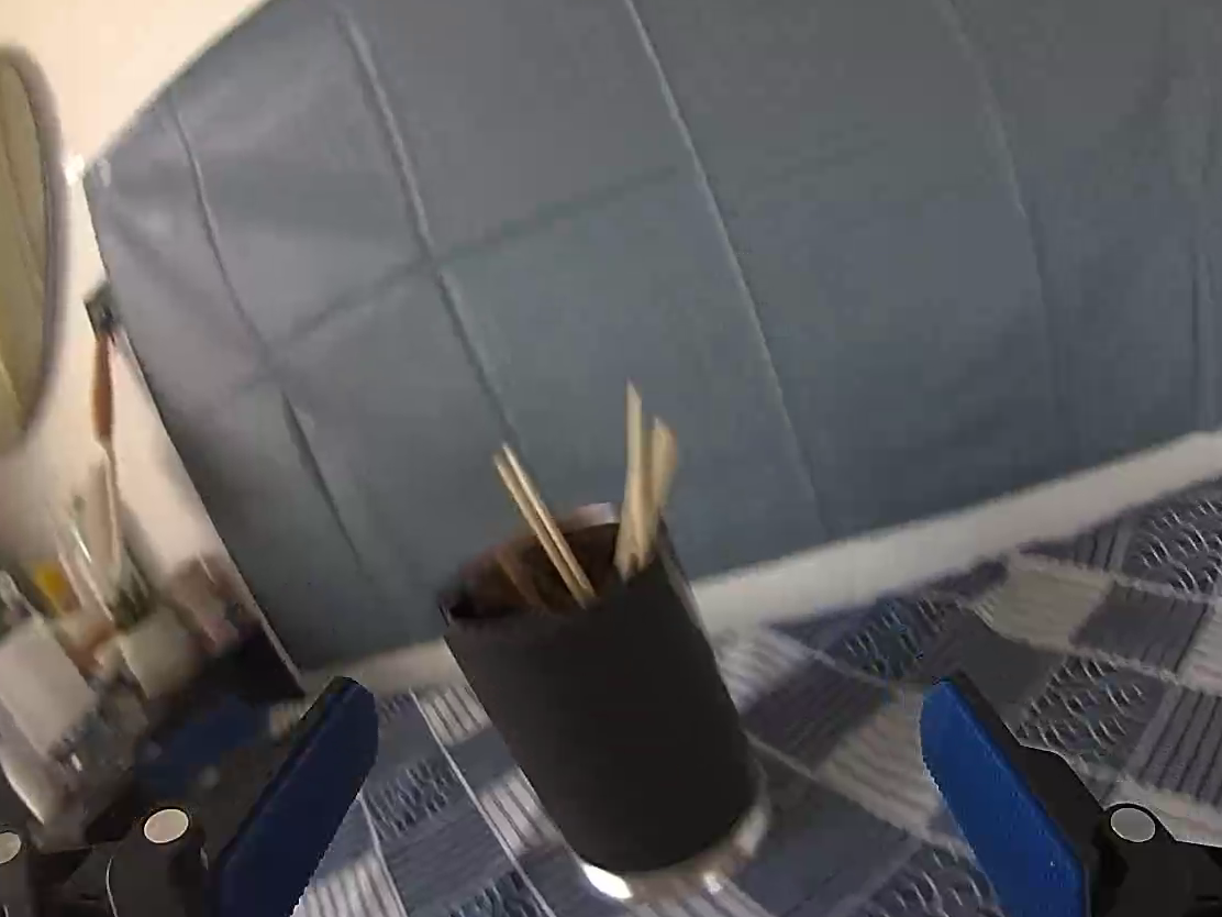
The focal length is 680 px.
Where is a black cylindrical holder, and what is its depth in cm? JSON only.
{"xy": [608, 696], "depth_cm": 25.0}
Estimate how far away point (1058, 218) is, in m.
0.379
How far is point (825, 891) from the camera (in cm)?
25.3
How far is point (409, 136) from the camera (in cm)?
43.4
